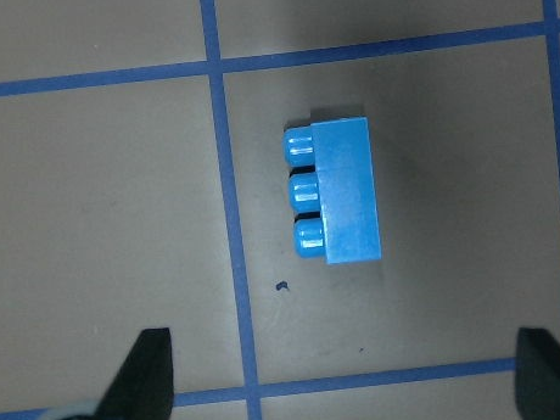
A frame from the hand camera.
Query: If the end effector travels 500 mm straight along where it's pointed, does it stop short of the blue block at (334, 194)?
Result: No.
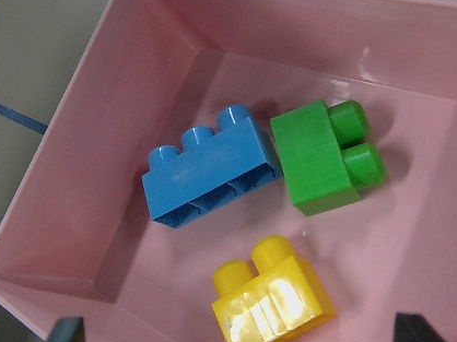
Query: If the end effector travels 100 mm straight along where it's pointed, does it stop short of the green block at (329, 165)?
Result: Yes.
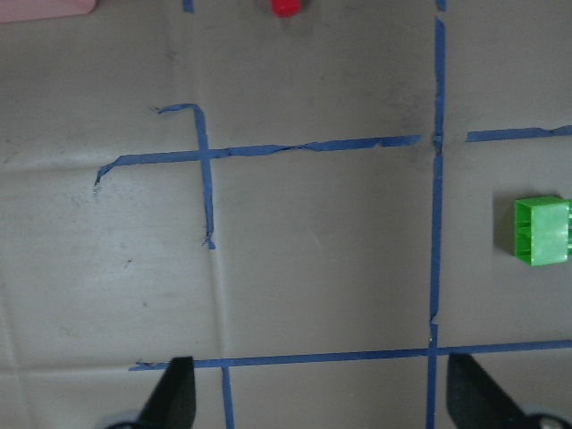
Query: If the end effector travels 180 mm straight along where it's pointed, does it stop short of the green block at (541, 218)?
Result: Yes.
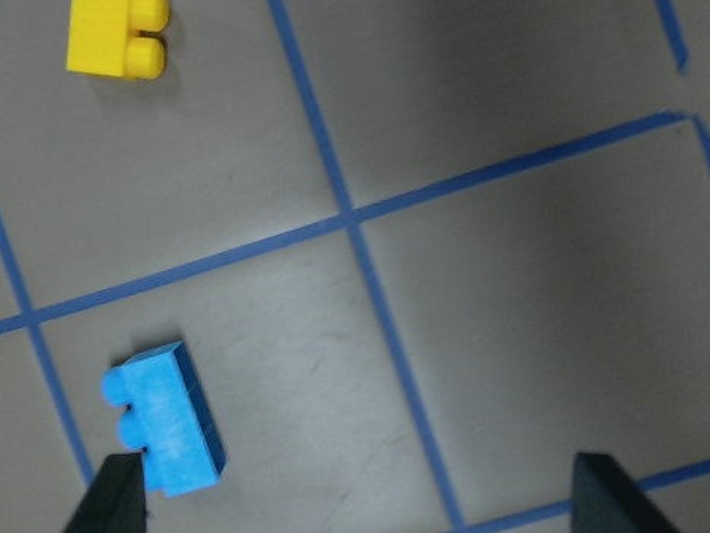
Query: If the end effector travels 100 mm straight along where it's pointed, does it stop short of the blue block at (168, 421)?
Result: Yes.
